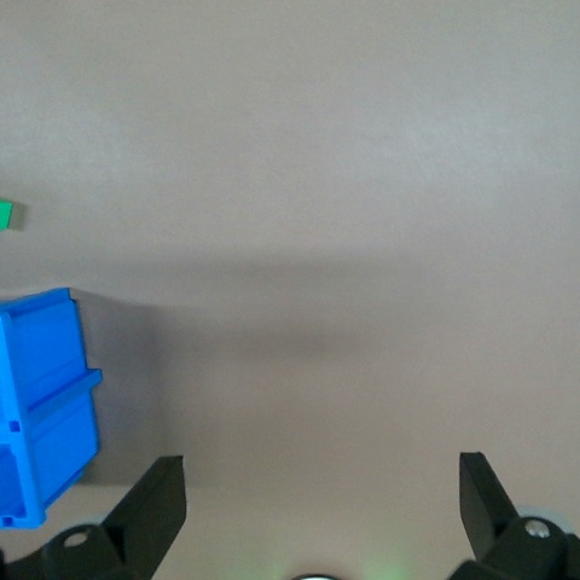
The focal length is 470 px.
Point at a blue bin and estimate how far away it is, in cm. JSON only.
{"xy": [29, 417], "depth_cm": 51.1}
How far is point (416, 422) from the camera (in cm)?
63.1
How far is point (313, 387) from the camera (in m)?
0.629
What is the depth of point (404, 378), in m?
0.619
